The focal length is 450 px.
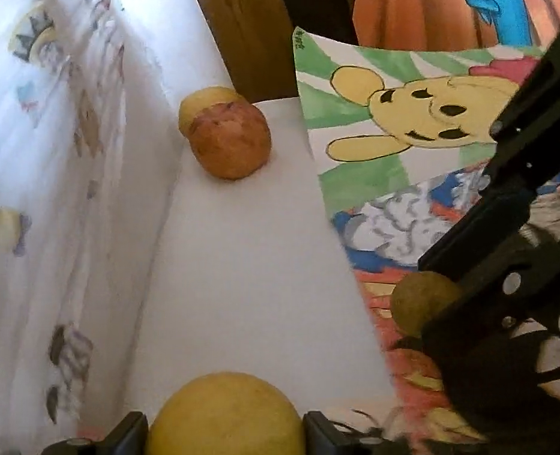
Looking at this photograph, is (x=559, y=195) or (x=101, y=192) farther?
(x=559, y=195)

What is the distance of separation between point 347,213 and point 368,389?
11.9 centimetres

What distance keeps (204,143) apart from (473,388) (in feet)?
0.84

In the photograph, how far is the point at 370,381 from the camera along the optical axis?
0.587 ft

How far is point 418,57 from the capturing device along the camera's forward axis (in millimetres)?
447

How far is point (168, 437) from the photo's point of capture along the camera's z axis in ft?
0.39

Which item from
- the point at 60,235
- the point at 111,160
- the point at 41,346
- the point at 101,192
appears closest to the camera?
the point at 41,346

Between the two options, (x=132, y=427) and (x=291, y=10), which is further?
(x=291, y=10)

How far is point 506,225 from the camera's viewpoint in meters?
0.16

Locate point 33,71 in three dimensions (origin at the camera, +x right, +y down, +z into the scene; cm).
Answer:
(-9.4, -6.7, 15.0)

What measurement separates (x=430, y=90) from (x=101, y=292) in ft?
1.15

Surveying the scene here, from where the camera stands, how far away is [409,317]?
0.17 m

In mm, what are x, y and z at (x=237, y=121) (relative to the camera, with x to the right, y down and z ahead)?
(-30, -81, 331)

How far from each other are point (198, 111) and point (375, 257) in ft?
0.64

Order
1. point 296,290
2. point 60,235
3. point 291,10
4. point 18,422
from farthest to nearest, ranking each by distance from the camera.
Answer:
point 291,10 → point 296,290 → point 60,235 → point 18,422

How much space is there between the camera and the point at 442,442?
5.77 inches

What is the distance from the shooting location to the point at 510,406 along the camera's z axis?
5.89 inches

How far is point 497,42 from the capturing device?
2.045ft

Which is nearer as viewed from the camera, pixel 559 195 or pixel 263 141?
pixel 559 195

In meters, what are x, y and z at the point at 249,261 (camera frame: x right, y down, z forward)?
(-0.018, 0.020, 0.267)

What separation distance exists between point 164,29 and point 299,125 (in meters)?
0.16

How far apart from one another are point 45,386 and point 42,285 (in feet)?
0.12

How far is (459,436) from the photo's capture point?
0.15 metres
